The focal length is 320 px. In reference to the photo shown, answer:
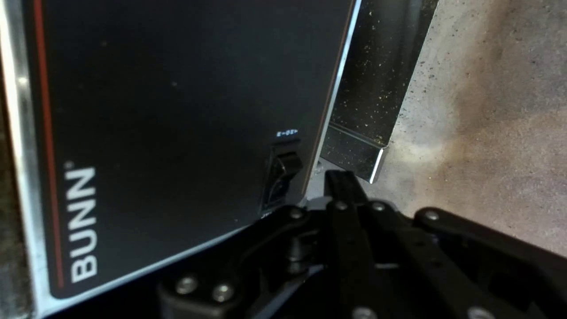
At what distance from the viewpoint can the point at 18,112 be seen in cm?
8.6

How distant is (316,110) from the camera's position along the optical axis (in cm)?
18.6

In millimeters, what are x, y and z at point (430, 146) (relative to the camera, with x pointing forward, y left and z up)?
(277, -125, 11)

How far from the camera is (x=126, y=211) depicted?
0.122 metres

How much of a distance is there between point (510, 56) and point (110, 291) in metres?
0.280

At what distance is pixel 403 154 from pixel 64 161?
26.3 cm

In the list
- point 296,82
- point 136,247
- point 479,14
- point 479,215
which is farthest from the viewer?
point 479,215

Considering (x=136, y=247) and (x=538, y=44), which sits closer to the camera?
(x=136, y=247)

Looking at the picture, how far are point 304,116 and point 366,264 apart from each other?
10.7 centimetres

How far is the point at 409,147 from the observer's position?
29.0 centimetres

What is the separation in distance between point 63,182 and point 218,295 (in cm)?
6.0

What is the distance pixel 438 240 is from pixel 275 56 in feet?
0.326

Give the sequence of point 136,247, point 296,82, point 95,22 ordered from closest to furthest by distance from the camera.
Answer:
point 95,22, point 136,247, point 296,82

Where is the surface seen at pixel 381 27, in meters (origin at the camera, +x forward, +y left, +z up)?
(0.287, -0.086, 0.117)

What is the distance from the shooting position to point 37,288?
0.363 feet

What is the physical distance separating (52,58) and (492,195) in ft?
0.928

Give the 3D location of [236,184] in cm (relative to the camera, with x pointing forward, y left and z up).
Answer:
(16.1, 2.3, -1.2)

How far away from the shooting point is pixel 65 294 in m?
0.118

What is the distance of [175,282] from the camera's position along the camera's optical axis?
3.38 inches

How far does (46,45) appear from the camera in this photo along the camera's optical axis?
0.084 metres

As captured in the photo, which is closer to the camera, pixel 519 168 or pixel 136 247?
pixel 136 247

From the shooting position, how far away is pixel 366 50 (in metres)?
0.301

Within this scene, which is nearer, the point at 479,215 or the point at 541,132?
the point at 541,132
